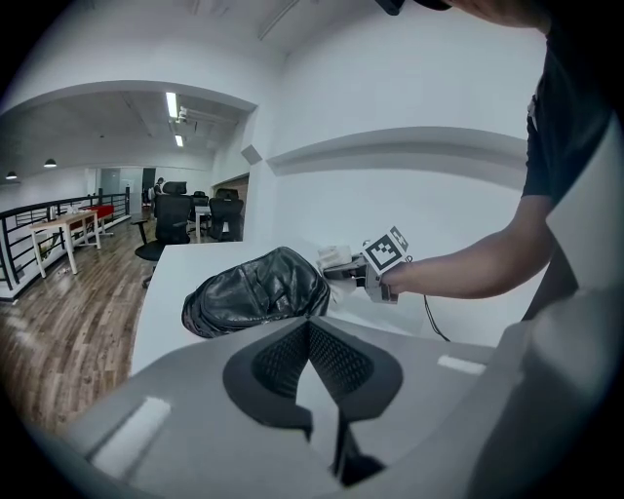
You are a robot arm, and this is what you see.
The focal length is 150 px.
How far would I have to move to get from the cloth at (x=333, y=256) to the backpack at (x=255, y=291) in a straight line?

Going straight from the cloth at (x=333, y=256) to the backpack at (x=255, y=291) covers 213 mm.

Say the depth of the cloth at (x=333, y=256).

Looking through the camera, the cloth at (x=333, y=256) is about 346 mm away.

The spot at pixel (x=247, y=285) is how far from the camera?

The spot at pixel (x=247, y=285) is at a depth of 375 mm.

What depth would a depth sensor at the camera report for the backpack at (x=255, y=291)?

The estimated depth of the backpack at (x=255, y=291) from the camera is 354 mm.

